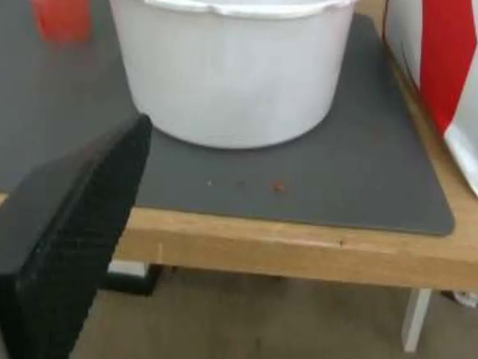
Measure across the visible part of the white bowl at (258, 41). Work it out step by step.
True size ≈ 17.5 cm
Opposite edges: (119, 41), (346, 41)
Size in the image = 346 - 119 = 227 px
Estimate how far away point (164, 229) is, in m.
0.252
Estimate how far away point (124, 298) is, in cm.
128.3
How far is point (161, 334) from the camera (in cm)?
120.4
